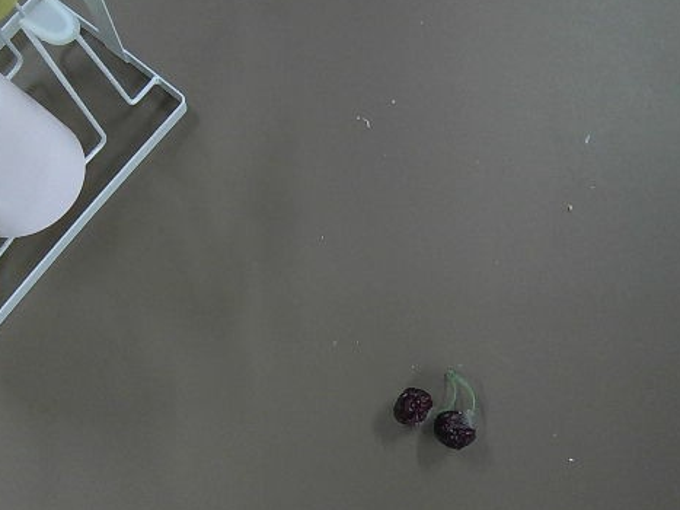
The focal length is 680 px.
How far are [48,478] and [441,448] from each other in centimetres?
25.3

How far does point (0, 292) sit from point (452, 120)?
333 millimetres

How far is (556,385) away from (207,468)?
24.2cm

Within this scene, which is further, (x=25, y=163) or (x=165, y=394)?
(x=165, y=394)

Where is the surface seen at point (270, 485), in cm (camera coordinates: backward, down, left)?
(-43.1, 14.9, 4.5)

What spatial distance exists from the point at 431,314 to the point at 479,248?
59mm

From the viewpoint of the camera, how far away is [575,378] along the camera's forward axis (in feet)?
1.543

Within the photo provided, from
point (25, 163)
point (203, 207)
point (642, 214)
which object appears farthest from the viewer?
point (642, 214)

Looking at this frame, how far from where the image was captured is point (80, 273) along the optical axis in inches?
17.53

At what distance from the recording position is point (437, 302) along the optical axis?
0.470 metres

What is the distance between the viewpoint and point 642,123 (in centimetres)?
51.7

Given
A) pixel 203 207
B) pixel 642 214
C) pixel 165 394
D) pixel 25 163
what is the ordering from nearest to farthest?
pixel 25 163 < pixel 165 394 < pixel 203 207 < pixel 642 214

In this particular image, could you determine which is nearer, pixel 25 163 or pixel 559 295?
pixel 25 163

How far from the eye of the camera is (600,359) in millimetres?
475

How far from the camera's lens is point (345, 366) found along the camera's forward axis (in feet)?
1.487

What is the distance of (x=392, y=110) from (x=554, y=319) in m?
0.188

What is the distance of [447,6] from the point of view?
0.518 meters

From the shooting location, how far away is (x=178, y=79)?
0.481 m

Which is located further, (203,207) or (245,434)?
(203,207)

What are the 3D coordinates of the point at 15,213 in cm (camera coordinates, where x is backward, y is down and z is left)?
(-34.5, -2.1, 16.8)

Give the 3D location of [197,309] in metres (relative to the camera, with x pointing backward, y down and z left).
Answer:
(-0.449, 0.037, 0.095)

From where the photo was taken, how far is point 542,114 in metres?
0.509

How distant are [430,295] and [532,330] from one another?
75 millimetres
